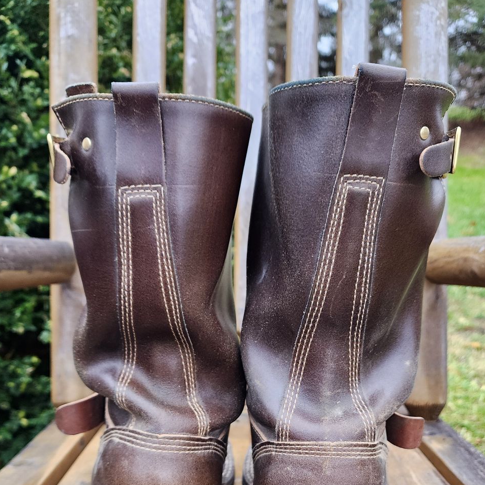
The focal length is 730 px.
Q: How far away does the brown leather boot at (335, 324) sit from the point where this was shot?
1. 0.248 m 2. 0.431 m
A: 2
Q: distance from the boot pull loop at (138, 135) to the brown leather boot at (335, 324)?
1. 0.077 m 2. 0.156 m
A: 2
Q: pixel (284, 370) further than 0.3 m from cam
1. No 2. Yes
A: 2
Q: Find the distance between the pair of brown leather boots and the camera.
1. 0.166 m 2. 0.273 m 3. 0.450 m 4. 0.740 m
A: 3
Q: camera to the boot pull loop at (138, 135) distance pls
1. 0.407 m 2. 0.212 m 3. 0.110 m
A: 1
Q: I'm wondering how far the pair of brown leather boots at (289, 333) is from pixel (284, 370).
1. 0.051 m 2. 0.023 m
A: 2
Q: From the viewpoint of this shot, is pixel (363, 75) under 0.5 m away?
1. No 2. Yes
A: 2
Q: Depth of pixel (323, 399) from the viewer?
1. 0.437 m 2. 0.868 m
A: 1
